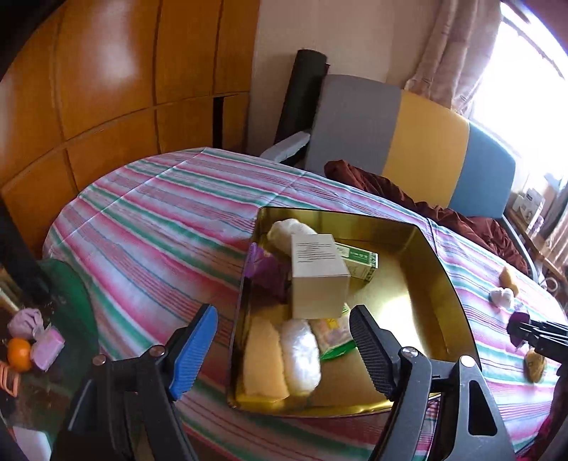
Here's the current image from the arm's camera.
(1) camera to the surface at x=147, y=329 distance pls
(Unit: mm)
Solution: The surface at x=147, y=329 sits 201 mm from the camera.
(2) camera to the surface at x=163, y=157 distance pls
(Unit: mm)
Solution: The surface at x=163, y=157 sits 566 mm from the camera.
(3) camera to the surface at x=341, y=316 distance pls
(Unit: mm)
Solution: The surface at x=341, y=316 sits 199 mm from the camera.
(4) camera to the surface at x=464, y=273 distance pls
(Unit: mm)
Solution: The surface at x=464, y=273 sits 326 mm from the camera.
(5) camera to the surface at x=256, y=158 distance pls
(Unit: mm)
Solution: The surface at x=256, y=158 sits 575 mm from the camera.
(6) camera to the surface at x=347, y=88 distance pls
(Unit: mm)
Solution: The surface at x=347, y=88 sits 778 mm from the camera.
